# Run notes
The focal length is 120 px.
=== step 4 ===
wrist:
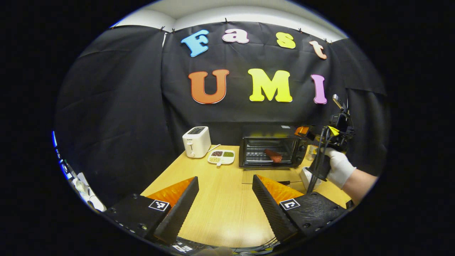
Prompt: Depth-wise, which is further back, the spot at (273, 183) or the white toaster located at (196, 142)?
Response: Looking at the spot at (273, 183) and the white toaster located at (196, 142), the one further back is the white toaster located at (196, 142).

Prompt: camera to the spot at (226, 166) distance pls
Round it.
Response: Measured from the camera, the spot at (226, 166) is 56 cm away.

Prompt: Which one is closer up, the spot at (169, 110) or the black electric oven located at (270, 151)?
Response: Between the spot at (169, 110) and the black electric oven located at (270, 151), the one more in the foreground is the black electric oven located at (270, 151).

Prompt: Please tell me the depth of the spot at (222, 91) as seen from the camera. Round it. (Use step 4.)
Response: The image puts the spot at (222, 91) at a depth of 76 cm.

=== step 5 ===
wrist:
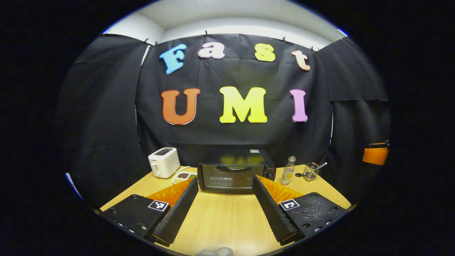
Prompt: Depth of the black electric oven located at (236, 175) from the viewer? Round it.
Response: Relative to the camera, the black electric oven located at (236, 175) sits at a depth of 43 cm.

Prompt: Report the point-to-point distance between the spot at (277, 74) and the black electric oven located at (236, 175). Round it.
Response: The straight-line distance between the spot at (277, 74) and the black electric oven located at (236, 175) is 82 cm.

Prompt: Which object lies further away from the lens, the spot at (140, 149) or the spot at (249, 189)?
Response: Between the spot at (140, 149) and the spot at (249, 189), the greater distance from the camera belongs to the spot at (140, 149).

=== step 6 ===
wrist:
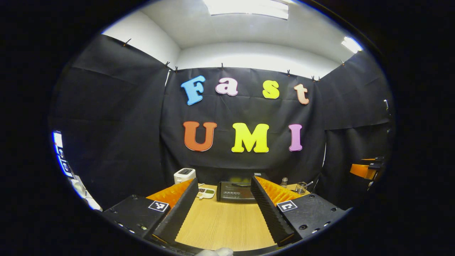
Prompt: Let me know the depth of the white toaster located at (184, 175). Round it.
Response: The camera is separated from the white toaster located at (184, 175) by 68 cm.

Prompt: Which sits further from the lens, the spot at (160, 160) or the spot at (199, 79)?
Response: Measured from the camera, the farther of the spot at (199, 79) and the spot at (160, 160) is the spot at (199, 79).

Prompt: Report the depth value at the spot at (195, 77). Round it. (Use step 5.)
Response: From where the picture was taken, the spot at (195, 77) is about 72 cm away.

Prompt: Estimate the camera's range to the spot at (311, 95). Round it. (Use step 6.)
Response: Relative to the camera, the spot at (311, 95) sits at a depth of 88 cm.

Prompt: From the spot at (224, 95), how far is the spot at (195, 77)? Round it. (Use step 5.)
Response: The real-world distance between the spot at (224, 95) and the spot at (195, 77) is approximately 27 cm.

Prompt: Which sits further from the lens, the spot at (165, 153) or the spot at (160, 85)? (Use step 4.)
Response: From the camera's viewpoint, the farther of the spot at (160, 85) and the spot at (165, 153) is the spot at (165, 153).

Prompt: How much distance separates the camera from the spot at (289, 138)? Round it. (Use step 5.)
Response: Along the camera's viewing axis, the spot at (289, 138) is 76 cm out.

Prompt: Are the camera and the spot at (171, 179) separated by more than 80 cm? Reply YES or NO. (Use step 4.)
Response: NO

